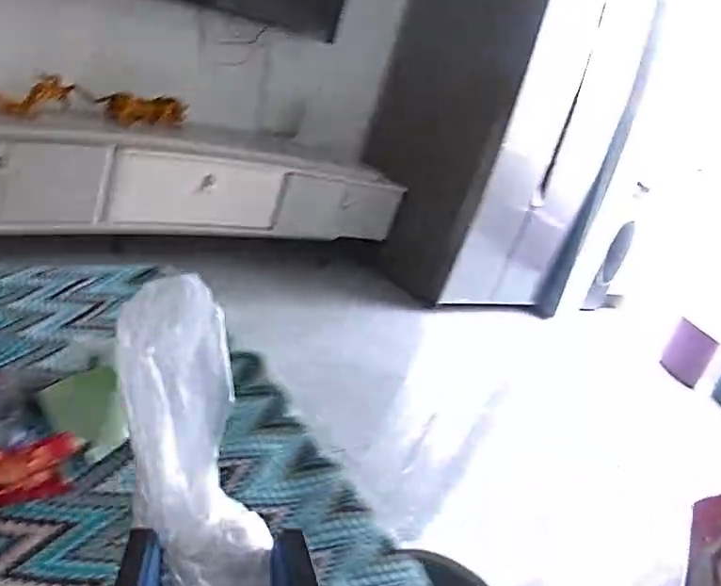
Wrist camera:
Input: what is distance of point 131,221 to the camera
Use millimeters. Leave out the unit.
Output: 1589
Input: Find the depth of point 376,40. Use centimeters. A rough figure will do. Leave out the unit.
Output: 225
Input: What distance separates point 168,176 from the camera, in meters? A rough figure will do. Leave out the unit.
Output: 1.61
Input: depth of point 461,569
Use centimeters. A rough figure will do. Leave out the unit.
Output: 66
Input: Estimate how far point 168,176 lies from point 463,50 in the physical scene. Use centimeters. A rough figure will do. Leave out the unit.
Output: 126
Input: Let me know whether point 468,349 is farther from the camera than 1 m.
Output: yes
